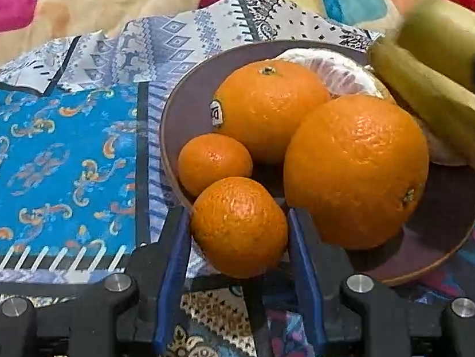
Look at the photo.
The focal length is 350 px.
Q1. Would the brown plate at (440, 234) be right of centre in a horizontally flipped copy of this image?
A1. no

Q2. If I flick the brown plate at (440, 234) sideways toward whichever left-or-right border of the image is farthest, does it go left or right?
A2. left

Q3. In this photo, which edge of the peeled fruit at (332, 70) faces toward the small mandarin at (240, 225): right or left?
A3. left

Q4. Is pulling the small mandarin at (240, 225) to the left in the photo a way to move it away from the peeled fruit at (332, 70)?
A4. yes

